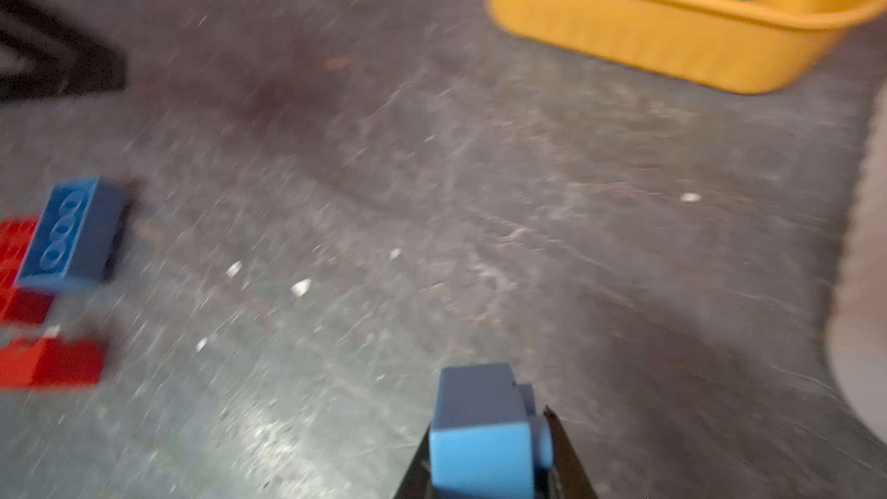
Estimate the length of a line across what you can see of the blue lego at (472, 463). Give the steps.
True span ≈ 2.5 cm
Endpoints: (430, 463), (552, 463)
Span in pixels = 552 − 430 = 122 px
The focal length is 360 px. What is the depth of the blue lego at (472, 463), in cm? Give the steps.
Depth = focal length × true span ÷ span in pixels = 360 × 2.5 ÷ 122 = 7.4 cm
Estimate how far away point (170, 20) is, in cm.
32.7
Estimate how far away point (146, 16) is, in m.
0.33
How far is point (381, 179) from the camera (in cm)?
24.5
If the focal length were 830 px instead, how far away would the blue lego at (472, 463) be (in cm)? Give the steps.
Depth = focal length × true span ÷ span in pixels = 830 × 2.5 ÷ 122 = 17.0 cm
